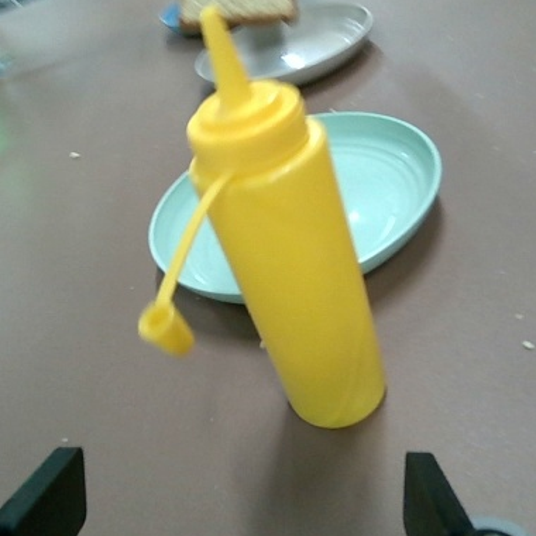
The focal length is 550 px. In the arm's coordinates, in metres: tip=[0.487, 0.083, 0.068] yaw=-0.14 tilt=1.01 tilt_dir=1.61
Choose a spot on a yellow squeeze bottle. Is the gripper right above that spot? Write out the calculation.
Yellow squeeze bottle: pixel (261, 174)
Spot straight below the gripper: (249, 463)
Error right in the image ≈ 0.023 m
Error up in the image ≈ 0.058 m
Image right, in the arm's axes = (cos(yaw), sin(yaw)) = (cos(-0.14), sin(-0.14)) = (0.990, -0.140)
Image up, in the arm's axes = (-sin(yaw), cos(yaw)) = (0.140, 0.990)
Move = error right × image right + error up × image up = 0.023 × (0.990, -0.140) + 0.058 × (0.140, 0.990) = (0.031, 0.054) m
Target = tip + move = (0.487, 0.083) + (0.031, 0.054) = (0.518, 0.137) m
Length of the move = √(0.031² + 0.054²) = 0.062 m
Lined up (within 0.02 m)? 0.062 ≥ 0.02, so no
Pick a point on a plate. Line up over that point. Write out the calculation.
Plate: pixel (387, 162)
Spot straight below the gripper: (249, 463)
Error right in the image ≈ 0.071 m
Error up in the image ≈ 0.251 m
Image right, in the arm's axes = (cos(yaw), sin(yaw)) = (cos(-0.14), sin(-0.14)) = (0.990, -0.140)
Image up, in the arm's axes = (-sin(yaw), cos(yaw)) = (0.140, 0.990)
Move = error right × image right + error up × image up = 0.071 × (0.990, -0.140) + 0.251 × (0.140, 0.990) = (0.105, 0.239) m
Target = tip + move = (0.487, 0.083) + (0.105, 0.239) = (0.592, 0.322) m
Length of the move = √(0.105² + 0.239²) = 0.261 m
Already lined up (within 0.02 m)? 0.261 ≥ 0.02, so no
